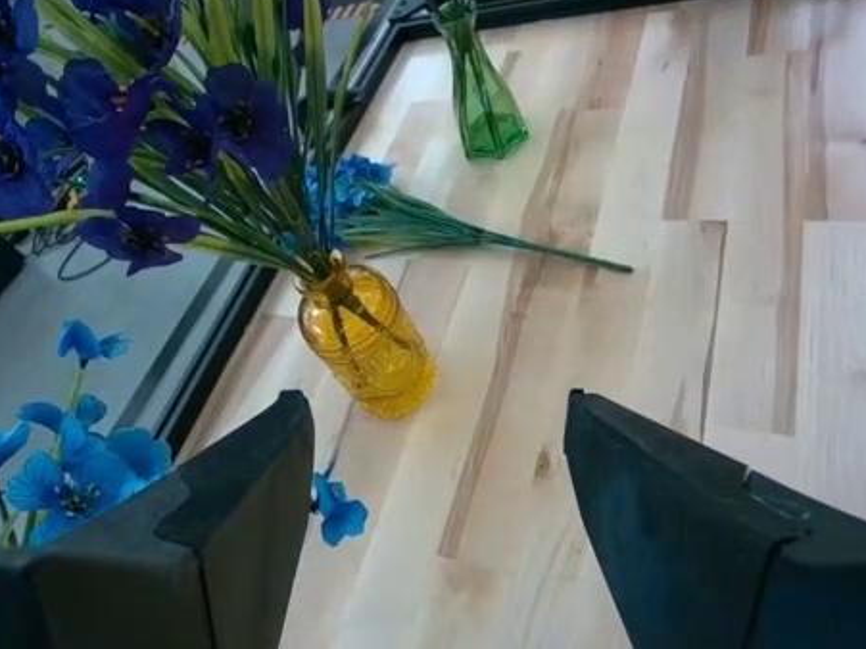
Q: Does the purple flower at (135, 237) sit sideways between the yellow vase and the image's left edge?
A: Yes
Q: Suppose the robot picks up the purple flower at (135, 237), then the yellow vase. Which way does its hand move between the picks, right or left?
A: Right
